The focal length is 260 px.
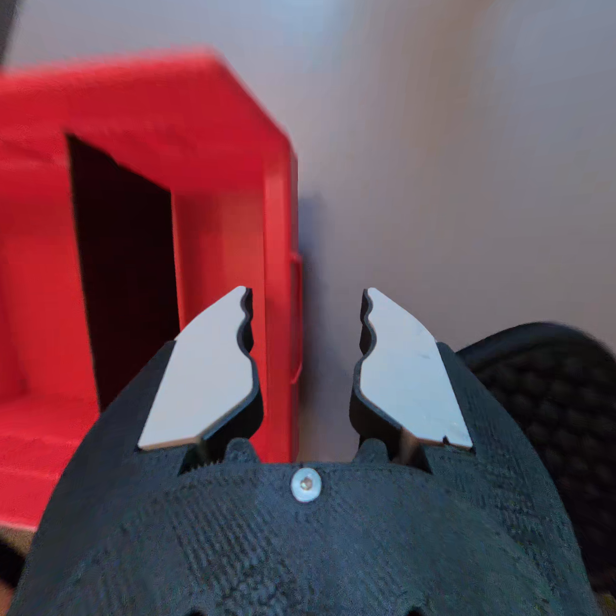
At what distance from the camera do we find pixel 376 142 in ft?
0.598

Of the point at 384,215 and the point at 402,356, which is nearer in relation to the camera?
the point at 402,356

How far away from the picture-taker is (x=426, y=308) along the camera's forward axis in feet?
0.635

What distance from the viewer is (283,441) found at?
17.0 cm

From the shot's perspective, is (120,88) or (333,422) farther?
(333,422)

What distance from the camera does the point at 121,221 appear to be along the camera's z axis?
15.6 cm

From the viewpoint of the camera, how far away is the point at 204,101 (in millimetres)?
109

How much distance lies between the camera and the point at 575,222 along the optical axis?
0.170 metres

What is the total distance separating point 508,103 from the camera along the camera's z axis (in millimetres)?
167

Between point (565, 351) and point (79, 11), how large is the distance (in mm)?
428

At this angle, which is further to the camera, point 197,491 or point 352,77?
point 352,77

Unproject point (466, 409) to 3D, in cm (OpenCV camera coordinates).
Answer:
(4.2, 2.7, 6.8)

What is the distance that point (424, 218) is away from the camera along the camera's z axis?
0.605 ft

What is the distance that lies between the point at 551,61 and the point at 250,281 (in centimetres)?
24.1

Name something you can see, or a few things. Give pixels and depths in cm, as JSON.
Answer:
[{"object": "red plastic bin", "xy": [213, 140], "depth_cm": 13.5}, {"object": "white worktop", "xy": [466, 166], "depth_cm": 17.6}]

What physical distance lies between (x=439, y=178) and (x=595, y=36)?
11.1 centimetres

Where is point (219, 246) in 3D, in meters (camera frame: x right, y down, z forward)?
(-0.070, -0.049, 0.206)

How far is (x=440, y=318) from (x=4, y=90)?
0.257m
